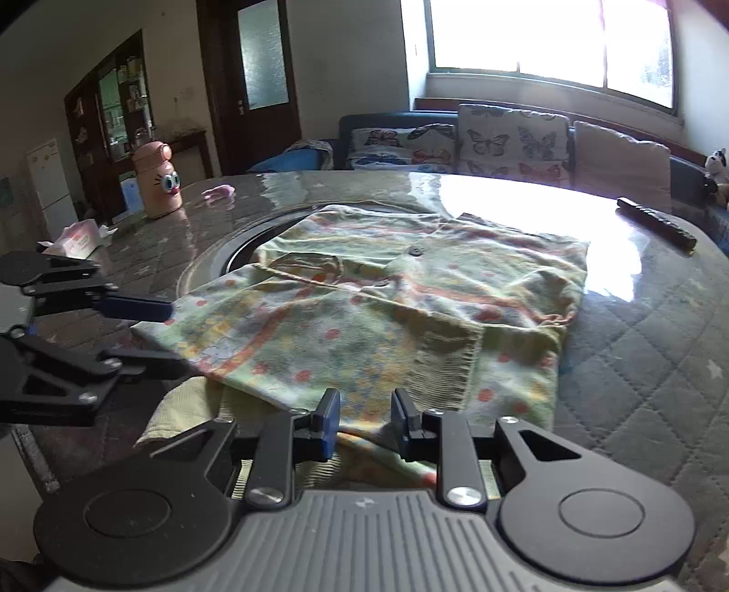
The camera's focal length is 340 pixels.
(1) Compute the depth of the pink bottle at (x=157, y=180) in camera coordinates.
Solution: It's about 21.0 in away.
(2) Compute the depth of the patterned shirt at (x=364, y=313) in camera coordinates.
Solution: It's about 8.9 in away.
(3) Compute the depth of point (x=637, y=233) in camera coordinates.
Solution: It's about 14.4 in away.
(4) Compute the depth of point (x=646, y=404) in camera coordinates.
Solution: It's about 6.2 in away.
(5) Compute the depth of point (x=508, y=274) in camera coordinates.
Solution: It's about 11.1 in away.
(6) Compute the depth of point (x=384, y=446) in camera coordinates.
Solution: It's about 5.9 in away.
